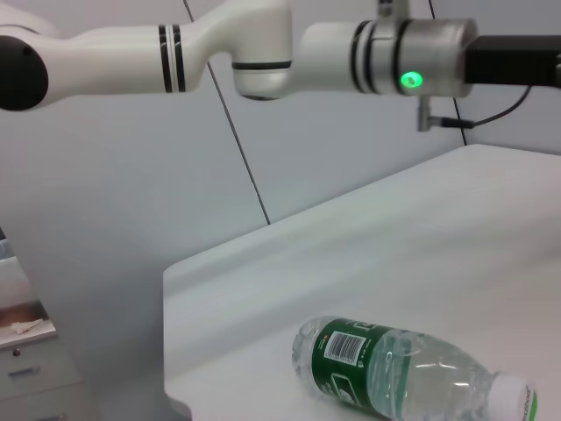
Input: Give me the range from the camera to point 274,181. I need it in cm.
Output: Roughly 92.3 centimeters.
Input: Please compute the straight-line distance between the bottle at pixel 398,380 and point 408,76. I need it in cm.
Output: Roughly 24.9 centimeters.
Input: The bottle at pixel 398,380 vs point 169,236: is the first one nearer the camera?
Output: Yes.
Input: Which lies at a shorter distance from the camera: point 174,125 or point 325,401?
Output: Point 325,401.
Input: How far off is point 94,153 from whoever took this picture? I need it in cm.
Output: Roughly 83.2 centimeters.
